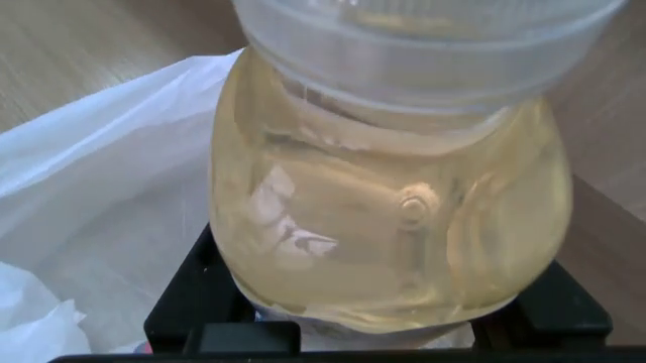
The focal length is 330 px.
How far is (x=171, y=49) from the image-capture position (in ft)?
1.23

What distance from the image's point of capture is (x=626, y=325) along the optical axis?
0.30 metres

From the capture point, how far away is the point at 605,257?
0.32m

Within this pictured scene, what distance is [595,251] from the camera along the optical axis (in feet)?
1.05

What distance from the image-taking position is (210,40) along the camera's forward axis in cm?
38.9

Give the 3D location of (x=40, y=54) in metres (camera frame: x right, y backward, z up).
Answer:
(-0.303, -0.349, 0.135)

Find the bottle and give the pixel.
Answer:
(393, 202)

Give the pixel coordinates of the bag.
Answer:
[101,160]

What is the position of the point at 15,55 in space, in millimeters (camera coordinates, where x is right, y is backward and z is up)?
(-325, -345, 131)

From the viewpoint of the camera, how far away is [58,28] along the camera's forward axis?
0.37 meters

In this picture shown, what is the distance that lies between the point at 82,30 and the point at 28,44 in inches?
2.11

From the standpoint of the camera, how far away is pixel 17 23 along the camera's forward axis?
36.5cm

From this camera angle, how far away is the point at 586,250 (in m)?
0.32
